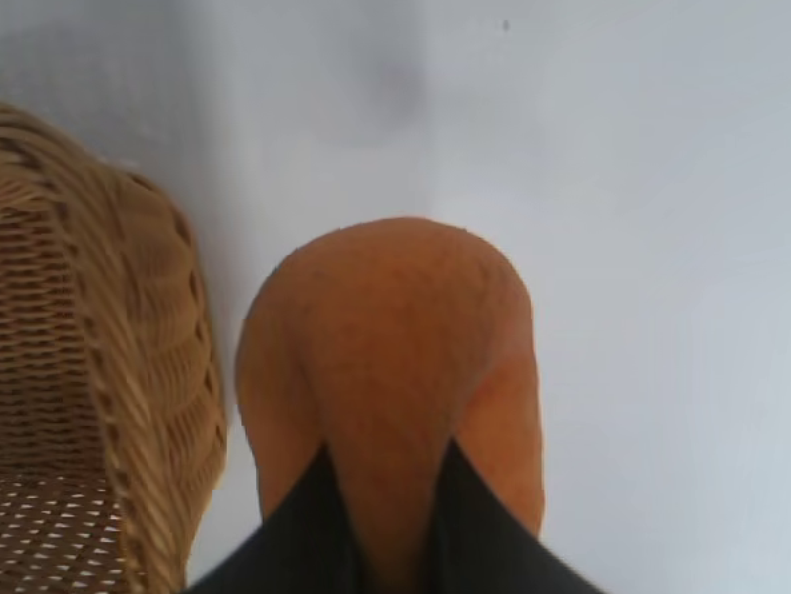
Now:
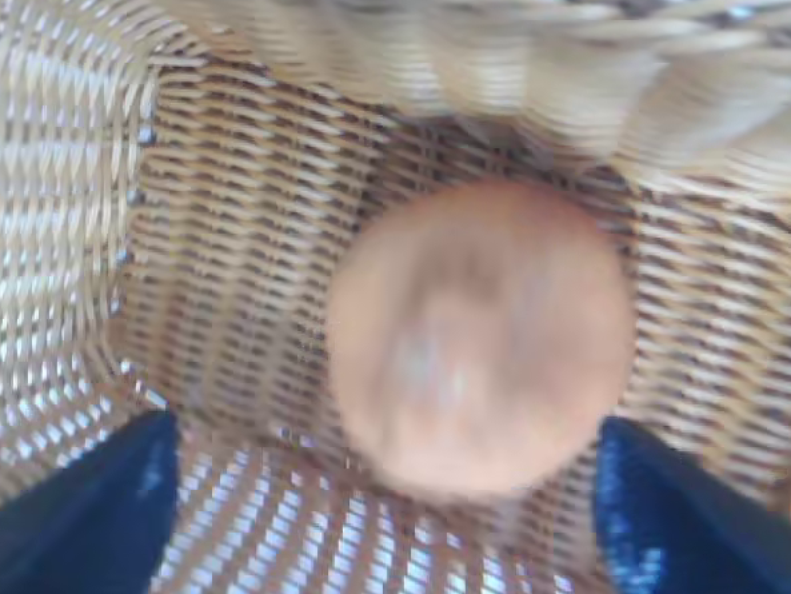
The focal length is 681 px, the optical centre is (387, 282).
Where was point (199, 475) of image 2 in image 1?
out of view
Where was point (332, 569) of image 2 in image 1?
out of view
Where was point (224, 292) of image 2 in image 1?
out of view
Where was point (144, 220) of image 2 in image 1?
out of view
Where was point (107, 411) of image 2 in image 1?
out of view
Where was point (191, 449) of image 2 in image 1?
out of view
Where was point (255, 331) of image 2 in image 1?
out of view
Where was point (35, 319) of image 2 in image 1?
out of view
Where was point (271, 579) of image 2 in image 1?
out of view
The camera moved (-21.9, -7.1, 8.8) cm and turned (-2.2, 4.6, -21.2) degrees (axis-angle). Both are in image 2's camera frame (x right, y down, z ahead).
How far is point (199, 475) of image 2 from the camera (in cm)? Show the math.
In image 1: out of view, so can't triangulate
Estimated depth: about 22.8 cm
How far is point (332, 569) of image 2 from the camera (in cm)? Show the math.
In image 1: out of view, so can't triangulate
Estimated depth: about 20.8 cm
